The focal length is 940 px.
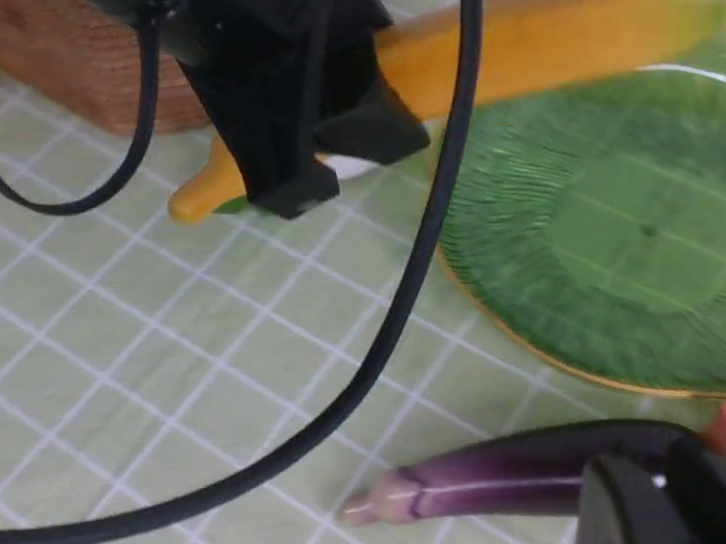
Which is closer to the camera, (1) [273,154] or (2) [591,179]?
(1) [273,154]

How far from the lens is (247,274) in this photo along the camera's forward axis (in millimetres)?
527

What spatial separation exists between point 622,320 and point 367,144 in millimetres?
239

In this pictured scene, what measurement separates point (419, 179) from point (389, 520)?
0.702ft

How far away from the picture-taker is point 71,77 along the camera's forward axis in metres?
0.56

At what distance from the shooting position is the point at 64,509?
1.472ft

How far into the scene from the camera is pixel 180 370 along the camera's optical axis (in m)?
0.49

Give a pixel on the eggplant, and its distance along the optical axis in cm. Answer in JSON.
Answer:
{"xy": [510, 479], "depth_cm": 42.1}

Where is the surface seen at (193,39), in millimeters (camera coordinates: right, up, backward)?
(-46, 63, -255)

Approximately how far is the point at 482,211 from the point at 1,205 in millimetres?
288

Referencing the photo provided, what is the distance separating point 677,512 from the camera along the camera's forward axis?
9.6 cm

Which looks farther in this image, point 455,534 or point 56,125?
point 56,125

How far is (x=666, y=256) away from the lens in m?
0.53

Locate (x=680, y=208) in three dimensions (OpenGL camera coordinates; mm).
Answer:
(176, 35, -545)

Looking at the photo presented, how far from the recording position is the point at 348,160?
35.3 cm

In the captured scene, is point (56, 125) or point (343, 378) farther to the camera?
point (56, 125)

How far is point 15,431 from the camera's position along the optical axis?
1.552 feet

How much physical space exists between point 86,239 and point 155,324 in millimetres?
77
